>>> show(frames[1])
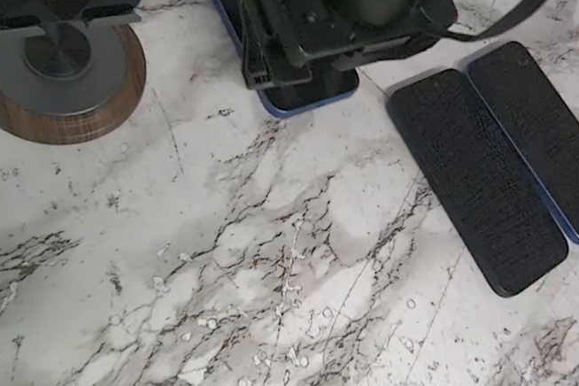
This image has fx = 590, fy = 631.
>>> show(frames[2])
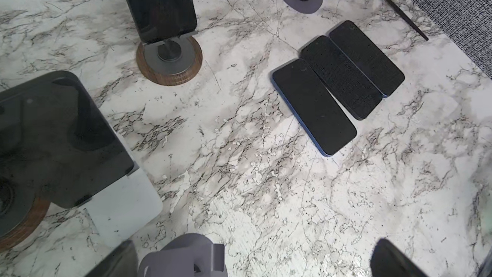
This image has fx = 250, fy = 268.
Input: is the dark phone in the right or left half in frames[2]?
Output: Right
